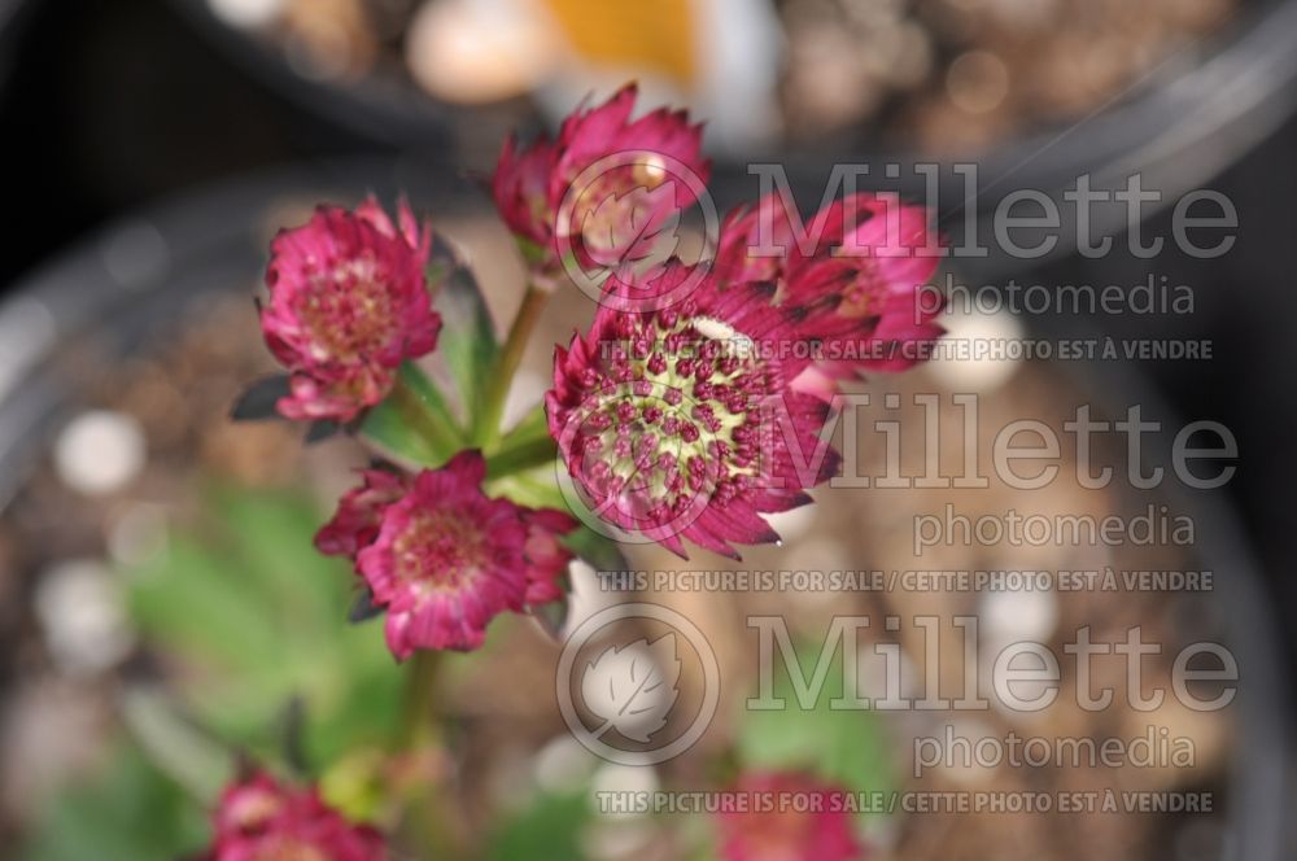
> Would the green leaf at pixel (266, 628) go between two walls 20 mm apart?
1) No 2) Yes
1) No
> Could you tell me the width of the pink flower head at pixel (693, 411)?
26 mm
> Looking at the picture, what's the actual width of the green stem at pixel (509, 365)?
2 mm
> Please tell me whether the green leaf at pixel (266, 628) or the pink flower head at pixel (693, 411) is farther from the camera.
1) the pink flower head 2) the green leaf
2) the green leaf
